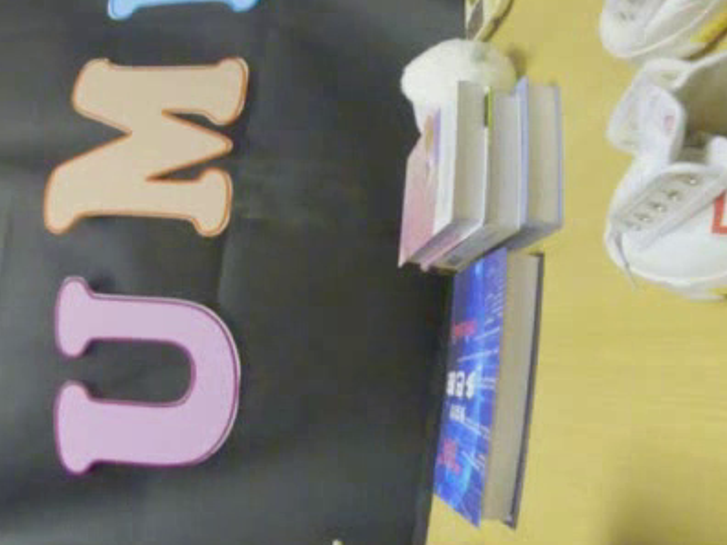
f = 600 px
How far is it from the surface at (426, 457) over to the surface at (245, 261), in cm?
43.4 cm
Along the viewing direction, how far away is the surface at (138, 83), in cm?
94.1 cm
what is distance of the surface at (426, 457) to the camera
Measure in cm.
85.4 cm
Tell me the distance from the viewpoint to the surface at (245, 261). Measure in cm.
89.4 cm
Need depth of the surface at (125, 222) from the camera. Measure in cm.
89.3 cm
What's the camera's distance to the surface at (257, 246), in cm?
89.9 cm
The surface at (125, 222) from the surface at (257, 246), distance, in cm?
21.5 cm
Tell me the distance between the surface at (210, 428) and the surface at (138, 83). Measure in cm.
67.2 cm
